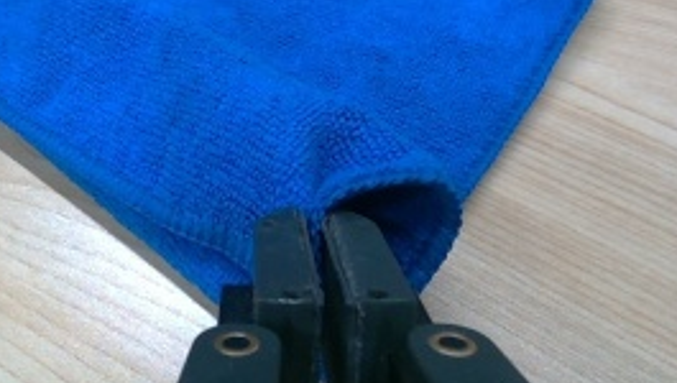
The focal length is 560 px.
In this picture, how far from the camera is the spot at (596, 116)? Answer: 17.2 centimeters
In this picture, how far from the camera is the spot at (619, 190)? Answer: 15.8 centimeters
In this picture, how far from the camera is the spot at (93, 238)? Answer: 15.0 centimeters
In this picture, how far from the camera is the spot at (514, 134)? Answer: 16.9 centimeters
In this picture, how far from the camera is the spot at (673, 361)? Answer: 13.2 centimeters
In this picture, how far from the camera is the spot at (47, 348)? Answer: 13.2 centimeters
